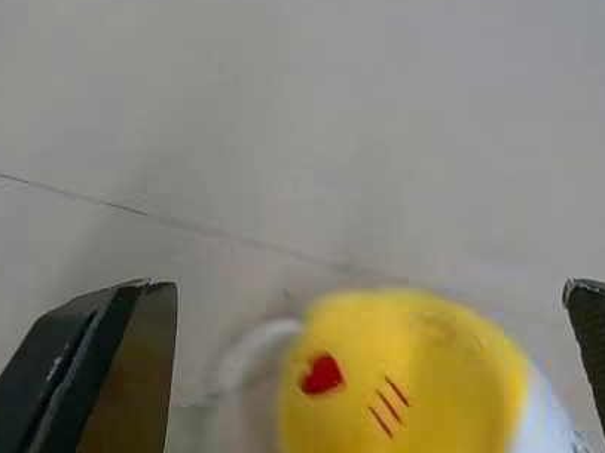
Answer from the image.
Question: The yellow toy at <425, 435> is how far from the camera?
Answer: About 13.0 cm

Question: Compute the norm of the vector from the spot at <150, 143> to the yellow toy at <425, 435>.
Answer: About 12.8 cm

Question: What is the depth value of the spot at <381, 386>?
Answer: About 13.8 cm

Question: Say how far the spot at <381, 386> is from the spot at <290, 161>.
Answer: About 10.4 cm

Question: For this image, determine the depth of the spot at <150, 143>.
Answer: About 19.7 cm

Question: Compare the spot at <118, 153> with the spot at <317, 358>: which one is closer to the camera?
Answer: The spot at <317, 358>

